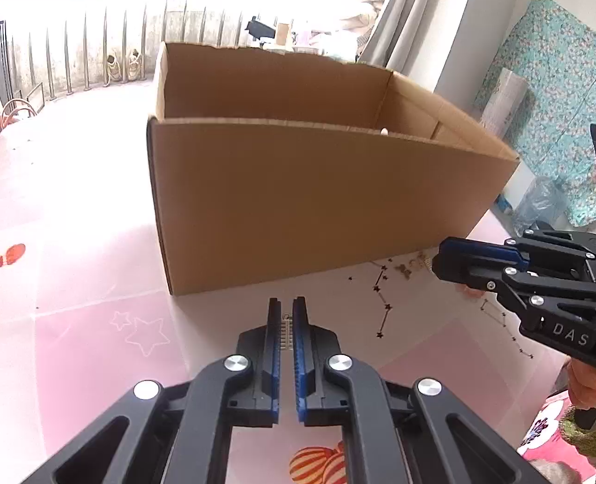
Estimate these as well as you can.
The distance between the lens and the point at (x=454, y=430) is 5.3 centimetres.
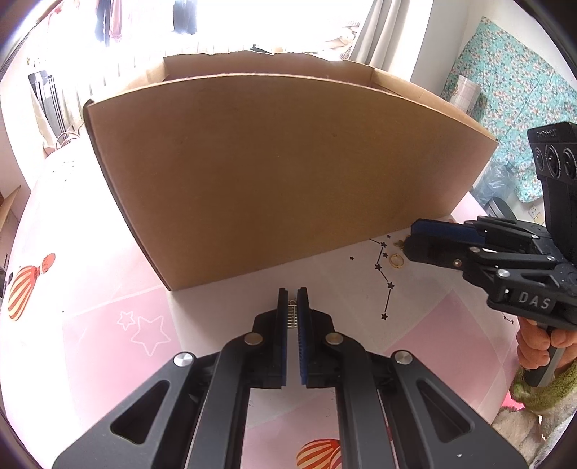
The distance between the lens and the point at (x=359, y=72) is 23.6 centimetres.
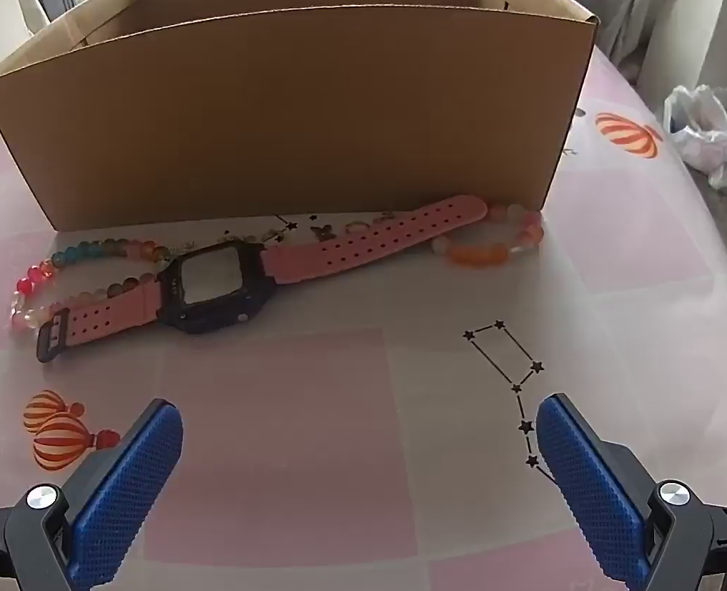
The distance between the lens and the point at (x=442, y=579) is 9.3 centimetres.
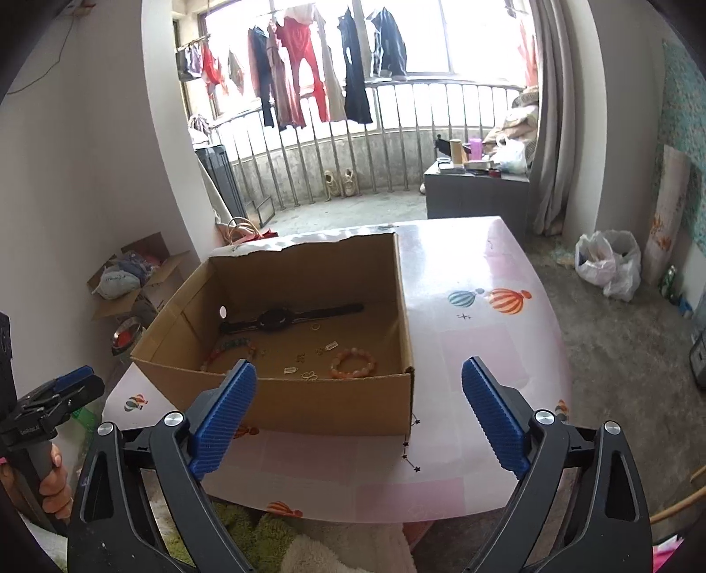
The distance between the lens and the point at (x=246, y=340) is 35.1 centimetres.
